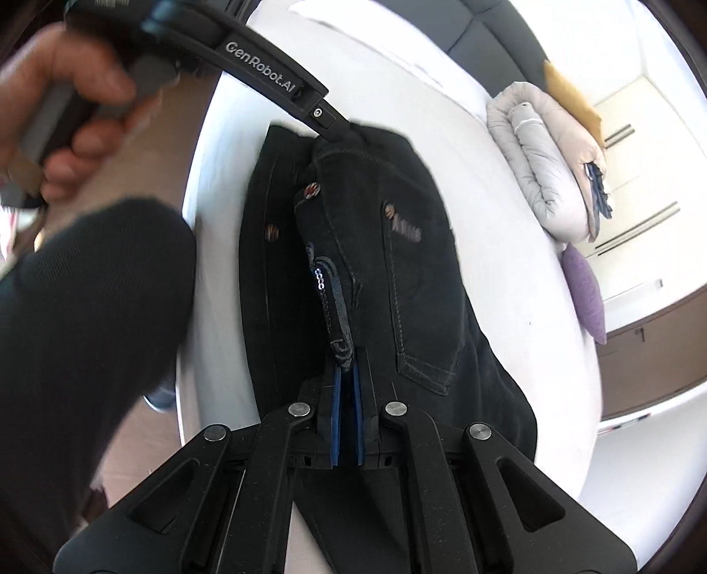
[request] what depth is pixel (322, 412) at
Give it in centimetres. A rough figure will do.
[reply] 8 cm from the camera.
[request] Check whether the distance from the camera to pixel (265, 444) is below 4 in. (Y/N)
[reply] Y
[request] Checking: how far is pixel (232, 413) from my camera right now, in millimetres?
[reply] I'd estimate 106 mm.
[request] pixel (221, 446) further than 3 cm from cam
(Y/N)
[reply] Y
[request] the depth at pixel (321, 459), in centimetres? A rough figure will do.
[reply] About 7 cm.
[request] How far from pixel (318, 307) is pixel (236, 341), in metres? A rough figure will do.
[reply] Approximately 0.04 m.
